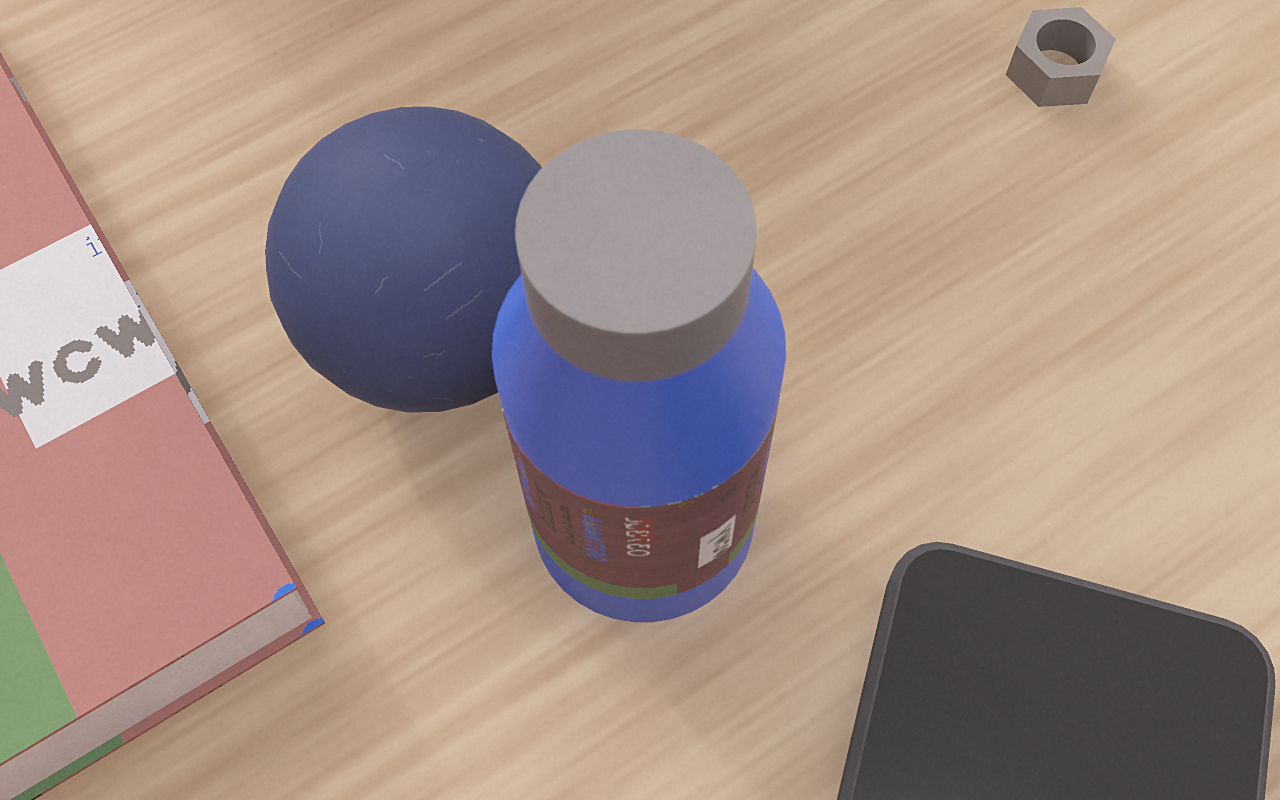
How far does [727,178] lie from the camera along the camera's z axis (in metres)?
0.166

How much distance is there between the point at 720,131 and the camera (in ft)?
0.960

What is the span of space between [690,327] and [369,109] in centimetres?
16.4

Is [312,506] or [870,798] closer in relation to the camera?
[870,798]

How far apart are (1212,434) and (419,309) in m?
0.157

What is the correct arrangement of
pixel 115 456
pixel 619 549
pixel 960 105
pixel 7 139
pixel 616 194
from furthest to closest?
pixel 960 105, pixel 7 139, pixel 115 456, pixel 619 549, pixel 616 194

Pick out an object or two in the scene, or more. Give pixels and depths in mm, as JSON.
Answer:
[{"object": "ball", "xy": [400, 255], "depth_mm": 217}]

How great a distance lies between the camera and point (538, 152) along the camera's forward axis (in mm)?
291

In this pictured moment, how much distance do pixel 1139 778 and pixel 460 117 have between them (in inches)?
6.46

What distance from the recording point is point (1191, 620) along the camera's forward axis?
0.234m

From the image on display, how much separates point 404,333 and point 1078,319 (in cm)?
14.0

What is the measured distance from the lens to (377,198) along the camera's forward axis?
21.8 centimetres

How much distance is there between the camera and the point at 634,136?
6.64 inches

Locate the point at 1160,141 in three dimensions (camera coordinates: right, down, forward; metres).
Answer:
(0.115, -0.057, 0.290)

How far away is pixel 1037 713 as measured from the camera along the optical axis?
22.8 cm

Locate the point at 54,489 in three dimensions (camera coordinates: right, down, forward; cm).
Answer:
(-10.4, 1.6, 23.3)

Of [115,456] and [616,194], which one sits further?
[115,456]

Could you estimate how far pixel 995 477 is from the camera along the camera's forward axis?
256mm
